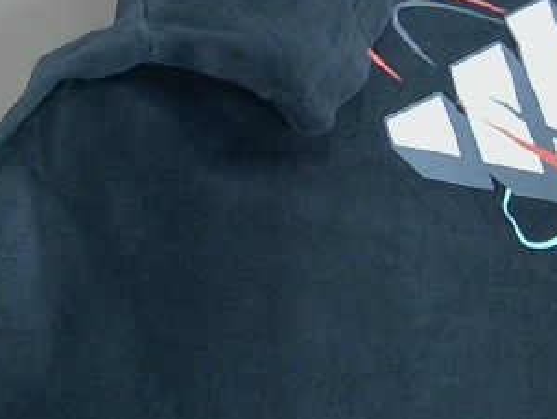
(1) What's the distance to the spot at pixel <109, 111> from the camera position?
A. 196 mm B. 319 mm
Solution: B.
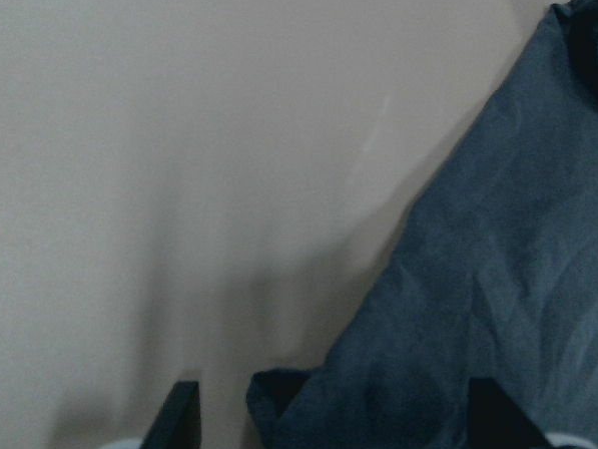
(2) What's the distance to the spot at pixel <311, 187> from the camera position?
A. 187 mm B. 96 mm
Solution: A.
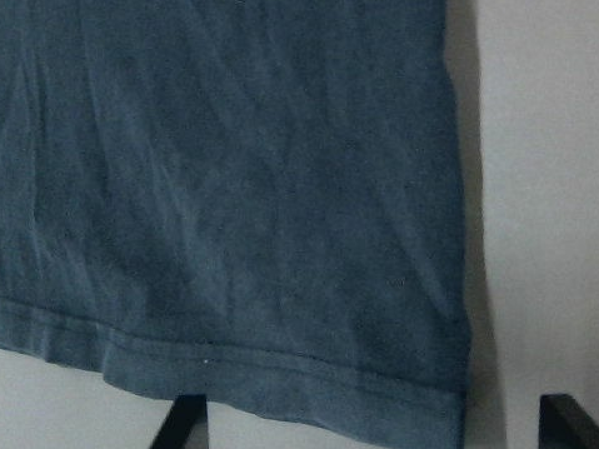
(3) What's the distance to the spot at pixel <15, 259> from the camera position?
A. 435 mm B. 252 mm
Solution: B.
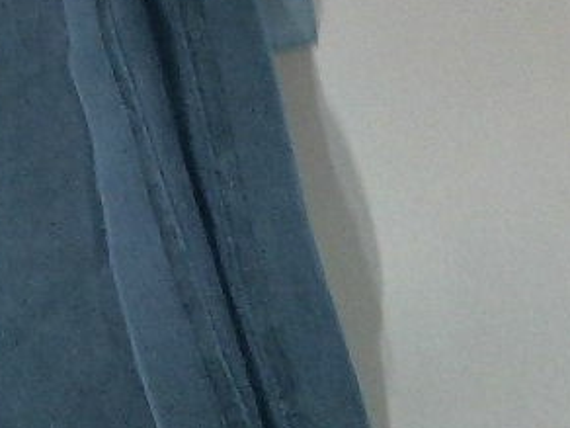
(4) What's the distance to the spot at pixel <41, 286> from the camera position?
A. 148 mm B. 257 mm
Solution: B.
